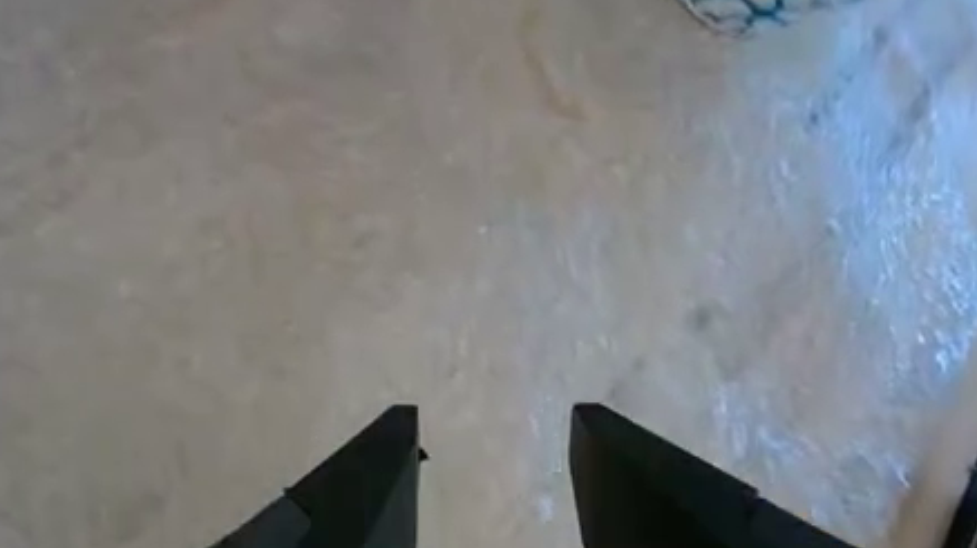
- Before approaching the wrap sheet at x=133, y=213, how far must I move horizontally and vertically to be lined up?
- Left by 0.066 m, up by 0.024 m.
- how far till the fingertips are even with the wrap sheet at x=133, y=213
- 0.047 m.
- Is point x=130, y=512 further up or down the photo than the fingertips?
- Down.
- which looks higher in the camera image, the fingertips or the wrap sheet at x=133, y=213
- The wrap sheet at x=133, y=213.
